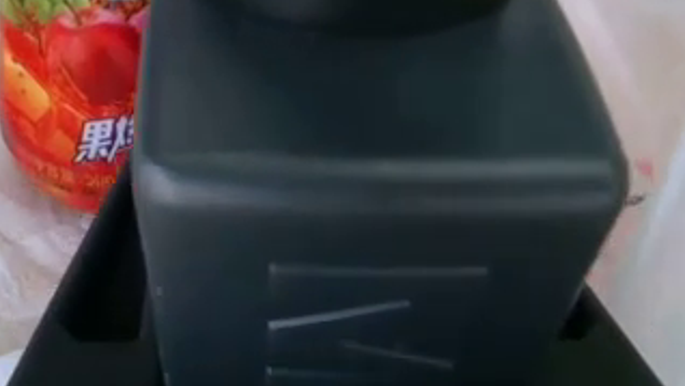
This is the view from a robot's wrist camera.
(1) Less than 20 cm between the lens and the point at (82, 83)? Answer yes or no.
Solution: Yes
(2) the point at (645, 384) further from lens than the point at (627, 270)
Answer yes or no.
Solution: No
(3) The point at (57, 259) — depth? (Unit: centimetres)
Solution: 15.9
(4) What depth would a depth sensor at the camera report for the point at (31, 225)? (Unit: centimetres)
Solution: 16.1
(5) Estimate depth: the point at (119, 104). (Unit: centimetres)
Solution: 14.2
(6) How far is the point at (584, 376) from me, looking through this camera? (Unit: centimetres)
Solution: 8.3
